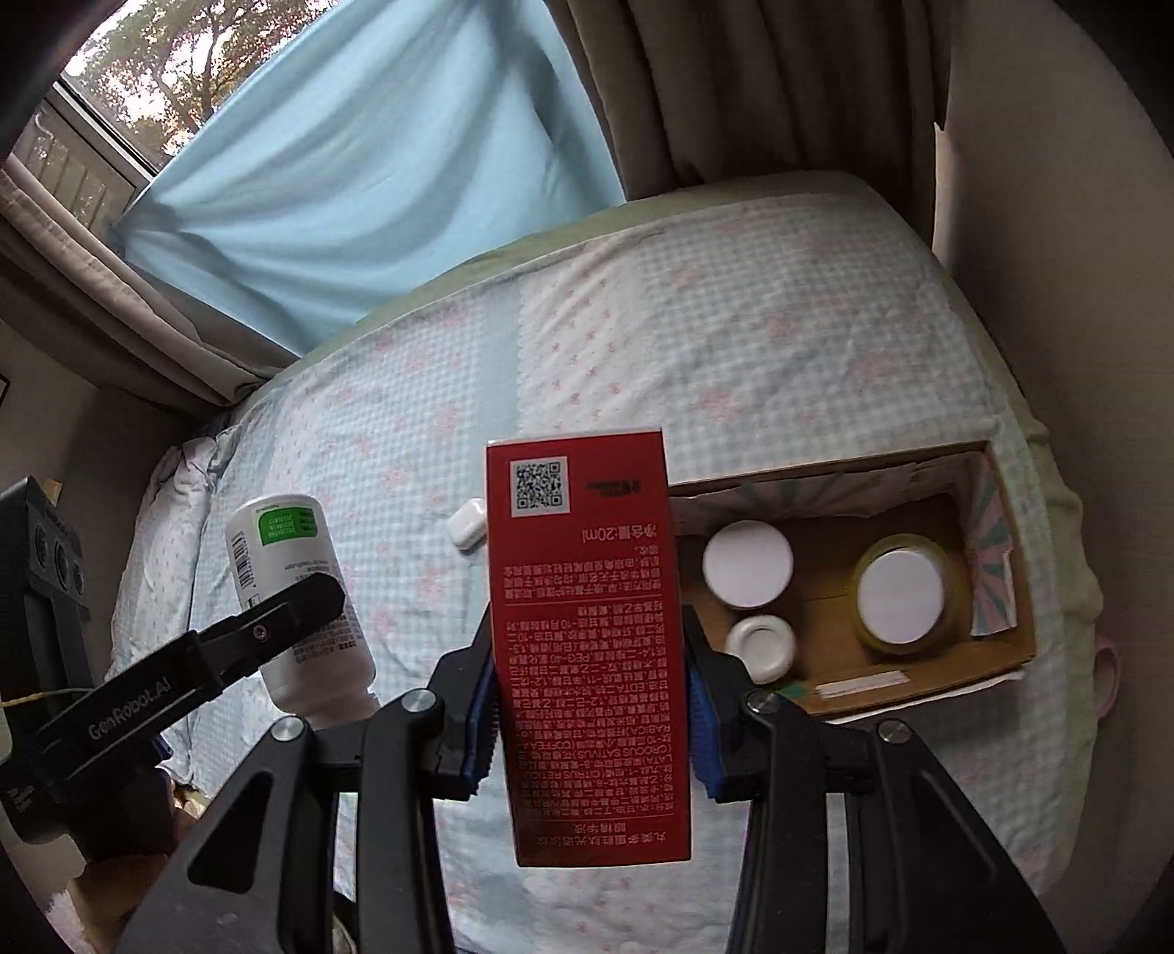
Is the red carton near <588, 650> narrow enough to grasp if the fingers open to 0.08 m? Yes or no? Yes
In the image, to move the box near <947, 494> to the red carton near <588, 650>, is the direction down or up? down
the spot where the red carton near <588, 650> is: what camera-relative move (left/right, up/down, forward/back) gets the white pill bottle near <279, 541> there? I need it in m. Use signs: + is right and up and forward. 0.118, -0.015, -0.053
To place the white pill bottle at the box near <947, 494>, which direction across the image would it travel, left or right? right
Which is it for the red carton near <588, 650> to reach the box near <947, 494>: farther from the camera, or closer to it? farther
